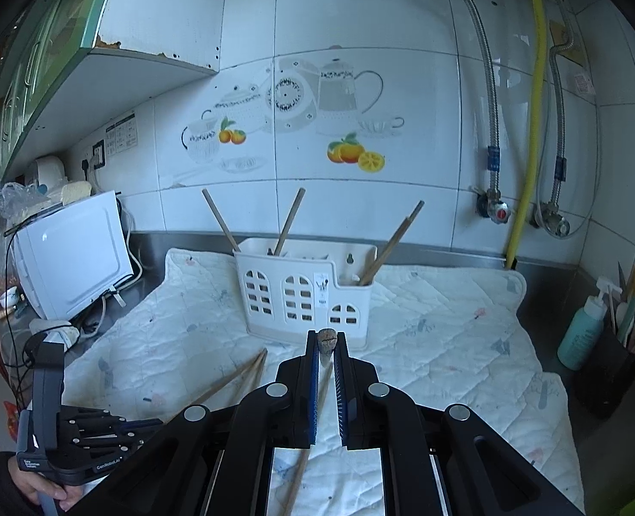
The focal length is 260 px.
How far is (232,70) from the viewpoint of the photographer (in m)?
0.41

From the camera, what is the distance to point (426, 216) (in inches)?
17.07

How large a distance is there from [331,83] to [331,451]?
530 millimetres

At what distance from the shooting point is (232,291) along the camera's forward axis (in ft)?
1.74

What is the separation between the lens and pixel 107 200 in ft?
1.60

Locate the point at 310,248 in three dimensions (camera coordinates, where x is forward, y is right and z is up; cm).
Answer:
(38.9, -1.0, 1.4)

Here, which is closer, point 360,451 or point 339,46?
point 360,451

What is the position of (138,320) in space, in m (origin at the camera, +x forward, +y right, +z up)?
(0.425, -0.355, -0.117)

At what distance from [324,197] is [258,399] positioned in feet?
1.41

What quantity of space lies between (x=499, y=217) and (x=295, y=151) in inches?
14.26

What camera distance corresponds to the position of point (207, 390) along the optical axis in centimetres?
28.9

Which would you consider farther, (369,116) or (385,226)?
(385,226)

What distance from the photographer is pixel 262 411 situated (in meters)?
0.07

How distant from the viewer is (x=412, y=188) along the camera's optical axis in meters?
0.42

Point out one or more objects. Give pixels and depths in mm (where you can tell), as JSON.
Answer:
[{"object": "teal bottle", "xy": [584, 329]}, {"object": "white appliance", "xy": [75, 256]}, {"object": "white utensil holder", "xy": [306, 291], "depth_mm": 342}]

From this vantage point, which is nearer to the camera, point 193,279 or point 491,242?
point 491,242

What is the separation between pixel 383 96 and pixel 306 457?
517mm

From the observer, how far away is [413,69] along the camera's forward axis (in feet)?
1.11
